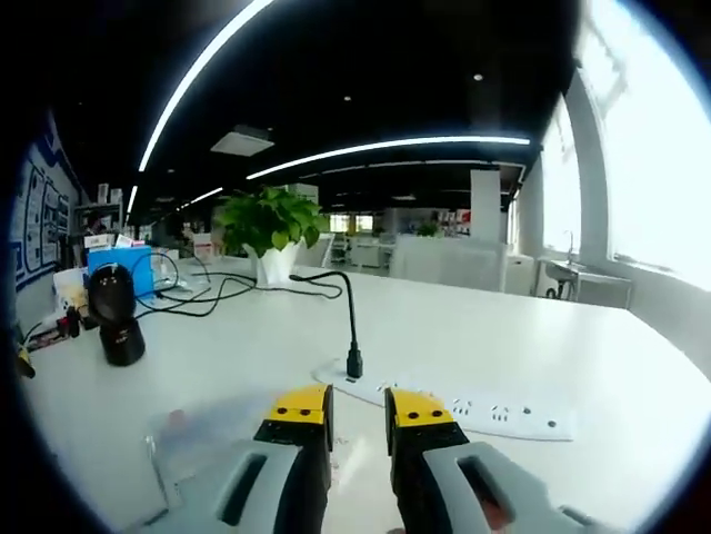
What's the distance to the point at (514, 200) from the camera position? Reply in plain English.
The picture puts the point at (514, 200) at a depth of 479.7 cm.

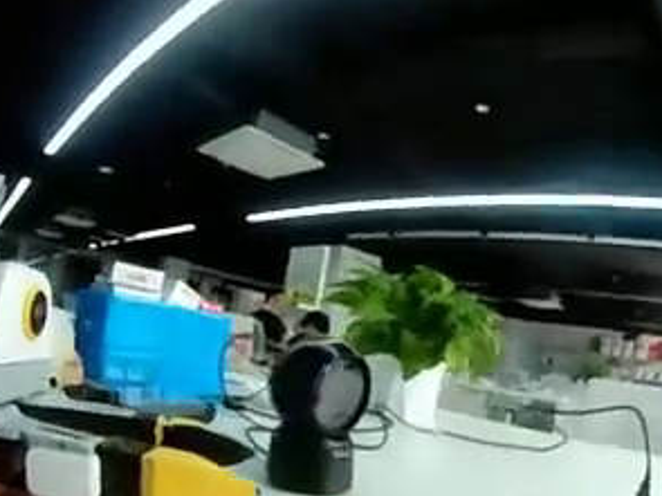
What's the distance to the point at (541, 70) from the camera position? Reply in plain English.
The picture puts the point at (541, 70) at a depth of 265.0 cm.

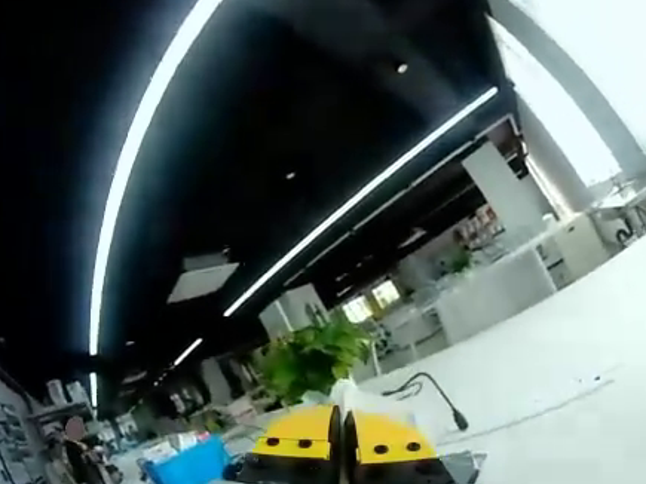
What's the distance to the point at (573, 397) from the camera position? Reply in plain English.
The picture puts the point at (573, 397) at a depth of 28.0 cm.

